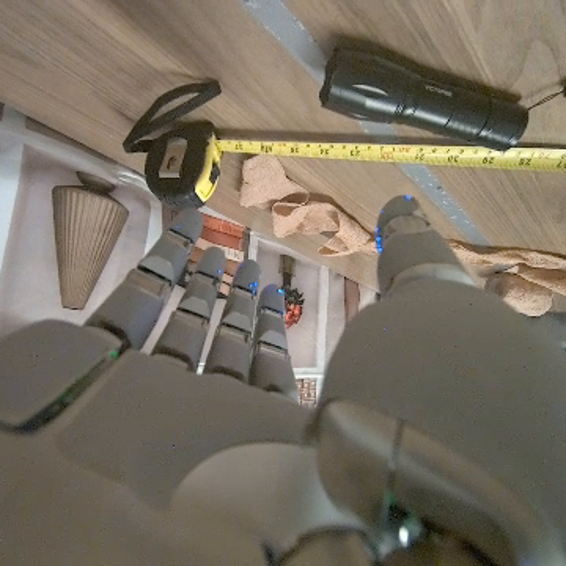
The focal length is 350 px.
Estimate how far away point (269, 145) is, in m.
0.302
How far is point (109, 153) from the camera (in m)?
0.382
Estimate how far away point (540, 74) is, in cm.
20.6
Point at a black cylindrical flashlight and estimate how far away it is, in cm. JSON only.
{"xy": [374, 91], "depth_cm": 20.6}
